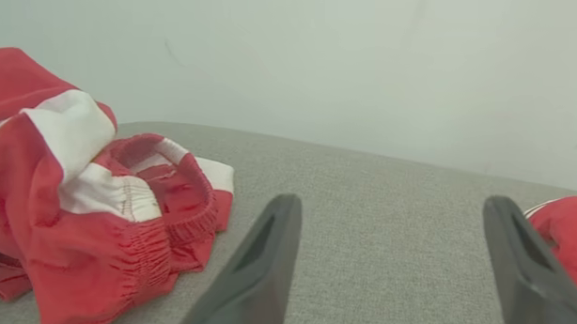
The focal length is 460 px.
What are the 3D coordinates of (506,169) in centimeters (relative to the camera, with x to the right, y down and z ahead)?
(31.6, 0.9, 61.7)

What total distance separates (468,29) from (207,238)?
0.443 meters

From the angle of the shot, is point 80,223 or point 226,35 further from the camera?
point 226,35

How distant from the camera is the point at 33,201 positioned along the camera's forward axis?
0.212m

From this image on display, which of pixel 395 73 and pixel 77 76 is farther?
pixel 77 76

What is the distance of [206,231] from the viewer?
0.954 ft

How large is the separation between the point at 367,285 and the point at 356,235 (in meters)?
0.055

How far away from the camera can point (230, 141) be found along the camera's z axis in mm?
479

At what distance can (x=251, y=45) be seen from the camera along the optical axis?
0.629m

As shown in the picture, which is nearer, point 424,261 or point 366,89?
point 424,261

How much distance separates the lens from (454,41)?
570mm

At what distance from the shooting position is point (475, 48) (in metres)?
0.567

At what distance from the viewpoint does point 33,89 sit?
0.883 ft

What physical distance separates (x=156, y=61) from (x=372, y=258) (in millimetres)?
476

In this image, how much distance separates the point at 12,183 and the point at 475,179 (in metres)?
0.375

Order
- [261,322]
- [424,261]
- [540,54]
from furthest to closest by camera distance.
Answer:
[540,54]
[424,261]
[261,322]

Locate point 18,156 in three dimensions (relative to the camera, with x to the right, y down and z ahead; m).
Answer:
(-0.119, -0.002, 0.227)

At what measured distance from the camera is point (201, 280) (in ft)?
0.924

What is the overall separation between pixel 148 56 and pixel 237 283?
62.8cm

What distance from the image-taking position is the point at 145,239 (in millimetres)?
231

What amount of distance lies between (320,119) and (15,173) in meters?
0.457

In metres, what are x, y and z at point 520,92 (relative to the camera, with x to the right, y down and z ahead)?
(0.312, -0.097, 0.574)

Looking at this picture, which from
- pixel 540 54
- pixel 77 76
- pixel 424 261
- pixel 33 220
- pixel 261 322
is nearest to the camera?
pixel 261 322
